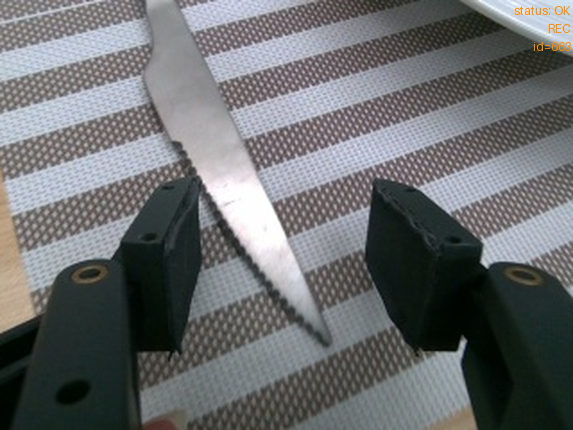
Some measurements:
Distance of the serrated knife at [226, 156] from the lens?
about 117 mm
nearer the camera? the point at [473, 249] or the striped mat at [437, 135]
the point at [473, 249]
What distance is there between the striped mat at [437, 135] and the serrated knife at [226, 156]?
about 71 mm
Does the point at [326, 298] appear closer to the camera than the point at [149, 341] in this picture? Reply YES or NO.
NO
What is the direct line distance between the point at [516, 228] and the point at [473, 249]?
about 67 mm
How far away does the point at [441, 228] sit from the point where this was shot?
about 76 mm
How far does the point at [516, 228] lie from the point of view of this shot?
about 126 mm
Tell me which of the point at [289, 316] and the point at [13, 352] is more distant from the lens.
the point at [289, 316]
